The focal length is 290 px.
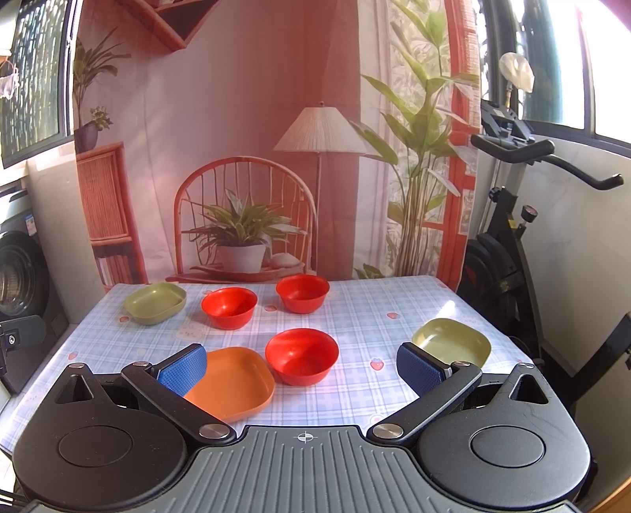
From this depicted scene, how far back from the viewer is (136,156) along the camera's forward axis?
27.15 inches

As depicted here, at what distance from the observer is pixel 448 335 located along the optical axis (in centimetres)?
53.0

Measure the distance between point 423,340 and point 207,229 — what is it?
63.1 centimetres

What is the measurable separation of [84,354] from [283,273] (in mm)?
601

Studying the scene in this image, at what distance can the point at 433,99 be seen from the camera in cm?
66.0

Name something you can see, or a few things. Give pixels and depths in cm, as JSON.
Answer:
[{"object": "checked tablecloth", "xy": [355, 316], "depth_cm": 63.0}, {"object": "orange plate", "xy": [233, 381], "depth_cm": 46.0}, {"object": "exercise bike", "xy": [509, 253], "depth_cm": 77.7}]

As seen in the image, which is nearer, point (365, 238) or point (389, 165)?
point (389, 165)

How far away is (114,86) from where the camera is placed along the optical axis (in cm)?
58.4

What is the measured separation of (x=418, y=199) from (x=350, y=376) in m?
0.573

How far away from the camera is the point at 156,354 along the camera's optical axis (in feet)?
1.685

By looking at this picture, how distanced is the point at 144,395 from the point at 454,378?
0.090m

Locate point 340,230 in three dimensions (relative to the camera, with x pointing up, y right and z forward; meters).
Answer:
(0.129, 0.112, 0.845)

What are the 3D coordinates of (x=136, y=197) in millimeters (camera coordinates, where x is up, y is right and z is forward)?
(225, -481, 744)

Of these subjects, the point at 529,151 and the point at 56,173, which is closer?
the point at 529,151

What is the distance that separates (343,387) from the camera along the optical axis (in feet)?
1.479

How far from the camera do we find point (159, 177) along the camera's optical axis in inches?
28.62

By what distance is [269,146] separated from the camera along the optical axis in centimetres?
71.3

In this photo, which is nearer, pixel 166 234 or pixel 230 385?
pixel 230 385
